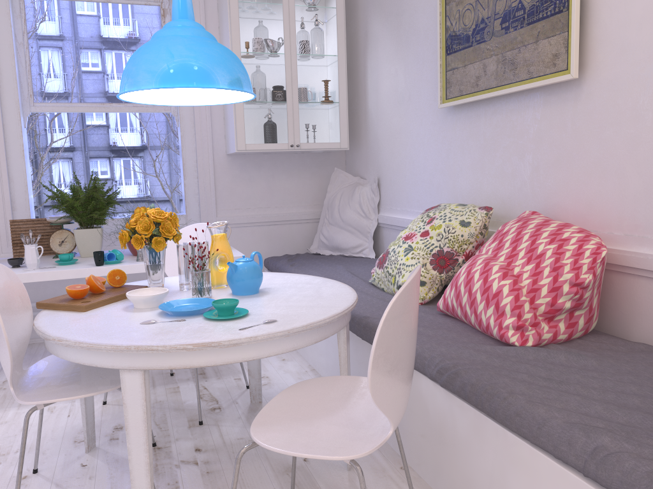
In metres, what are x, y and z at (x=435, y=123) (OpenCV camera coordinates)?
(0.61, -0.68, 3.16)

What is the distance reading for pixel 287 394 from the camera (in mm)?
1656

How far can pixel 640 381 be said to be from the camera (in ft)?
5.11

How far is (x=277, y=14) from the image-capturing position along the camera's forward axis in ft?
12.4

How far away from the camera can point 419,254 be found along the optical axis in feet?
8.48

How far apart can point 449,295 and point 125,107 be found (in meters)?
2.90

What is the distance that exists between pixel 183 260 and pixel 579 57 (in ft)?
5.62

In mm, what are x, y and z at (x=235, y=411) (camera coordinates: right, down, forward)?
(-420, 771, 2615)

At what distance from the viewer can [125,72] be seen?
220 cm

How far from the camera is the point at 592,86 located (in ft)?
6.86

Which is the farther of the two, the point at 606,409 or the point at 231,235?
the point at 231,235

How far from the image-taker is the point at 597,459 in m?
1.21

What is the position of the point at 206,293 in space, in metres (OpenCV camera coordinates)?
(-0.44, 0.18, 2.09)

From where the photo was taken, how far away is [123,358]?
5.20 ft

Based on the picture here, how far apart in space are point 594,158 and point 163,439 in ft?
6.69

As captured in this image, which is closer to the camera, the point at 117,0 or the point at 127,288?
the point at 127,288

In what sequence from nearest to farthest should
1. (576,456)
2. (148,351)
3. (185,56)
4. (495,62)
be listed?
1. (576,456)
2. (148,351)
3. (185,56)
4. (495,62)

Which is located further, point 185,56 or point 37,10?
point 37,10

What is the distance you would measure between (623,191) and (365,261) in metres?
1.97

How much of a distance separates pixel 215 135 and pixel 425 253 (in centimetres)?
217

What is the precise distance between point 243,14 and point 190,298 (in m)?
2.42

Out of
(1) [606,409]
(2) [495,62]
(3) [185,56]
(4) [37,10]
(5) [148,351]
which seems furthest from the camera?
(4) [37,10]

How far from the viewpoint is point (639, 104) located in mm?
1905
